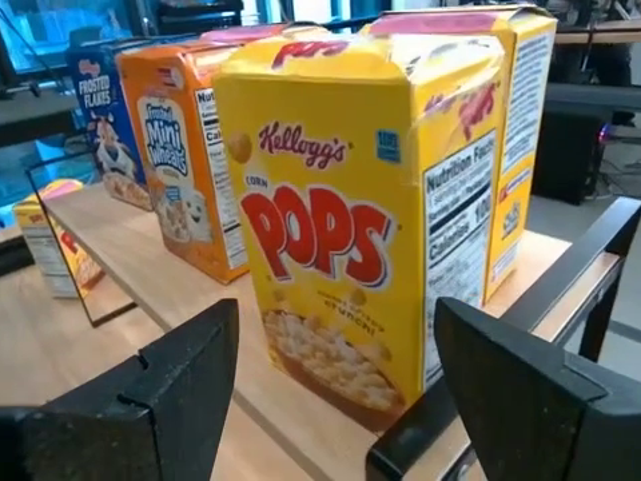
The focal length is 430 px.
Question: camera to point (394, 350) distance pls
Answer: 12.8 cm

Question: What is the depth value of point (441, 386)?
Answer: 12.9 cm

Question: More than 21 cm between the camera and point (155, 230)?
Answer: yes

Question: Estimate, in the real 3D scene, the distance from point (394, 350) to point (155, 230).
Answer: 23.8 cm

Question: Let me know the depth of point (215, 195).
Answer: 21.7 cm

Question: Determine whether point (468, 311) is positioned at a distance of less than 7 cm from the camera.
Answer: no

